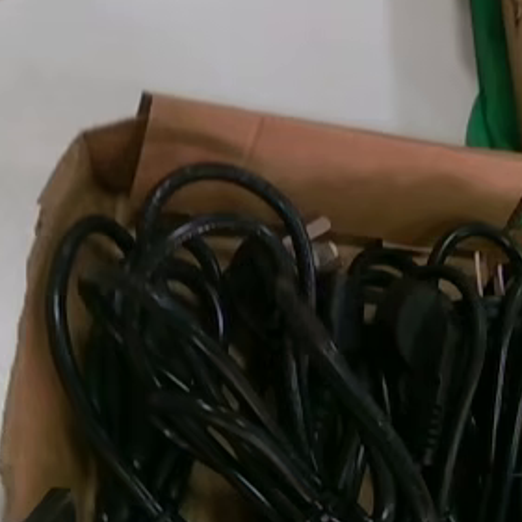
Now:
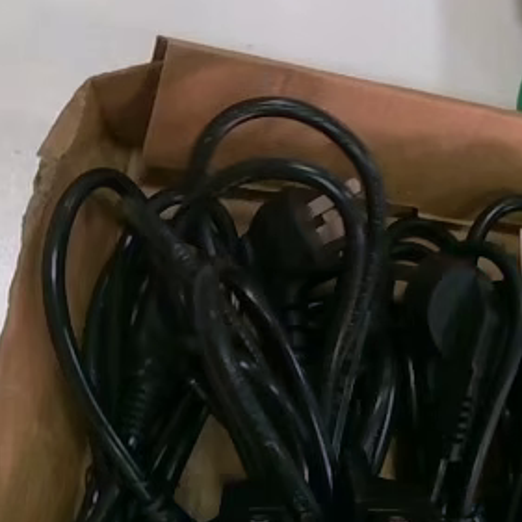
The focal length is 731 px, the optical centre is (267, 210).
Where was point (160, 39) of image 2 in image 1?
[145, 95]
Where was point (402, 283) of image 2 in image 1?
[371, 306]
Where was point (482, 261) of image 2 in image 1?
[442, 282]
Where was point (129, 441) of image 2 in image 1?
[133, 463]
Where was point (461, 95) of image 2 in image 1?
[415, 134]
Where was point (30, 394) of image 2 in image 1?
[41, 423]
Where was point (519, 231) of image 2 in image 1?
[474, 254]
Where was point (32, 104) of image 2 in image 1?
[24, 157]
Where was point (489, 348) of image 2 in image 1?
[453, 360]
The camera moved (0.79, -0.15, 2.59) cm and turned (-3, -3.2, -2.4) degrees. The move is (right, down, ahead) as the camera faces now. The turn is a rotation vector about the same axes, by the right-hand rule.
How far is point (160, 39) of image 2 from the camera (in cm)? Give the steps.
Match in image 1: (145, 95)
Lens distortion: small
Without the rotation = (145, 95) rotated by (3, 3.2, 2.4) degrees = (191, 52)
Disparity in x = 191 - 160 = 31 px
Pixels from centre = 191 - 267 = -76 px
Depth = (focal length * move right - pixels from centre * move ahead) / disparity = (731 * 0.79 - (-76) * 2.59) / 31 = (577.49 - (-196.84)) / 31 = 774.33 / 31 = 25.0 cm
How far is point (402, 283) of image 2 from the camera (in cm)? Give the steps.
Match in image 1: (371, 306)
Lens distortion: small
Without the rotation = (371, 306) rotated by (3, 3.2, 2.4) degrees = (409, 273)
Disparity in y = 273 - 283 = -10 px
Pixels from centre = 273 - 210 = 63 px
Depth = (focal length * move down - pixels from centre * move ahead) / disparity = (731 * (-0.15) - 63 * 2.59) / (-10) = (-109.65 - 163.17) / (-10) = -272.82 / (-10) = 27.3 cm
